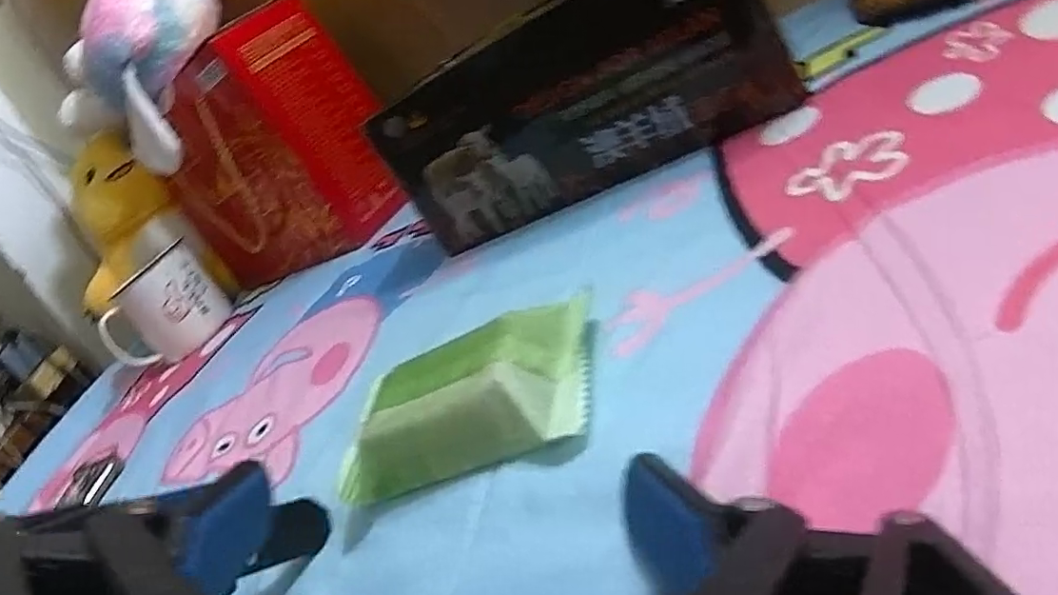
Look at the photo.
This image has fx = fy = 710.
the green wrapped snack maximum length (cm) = 7.5
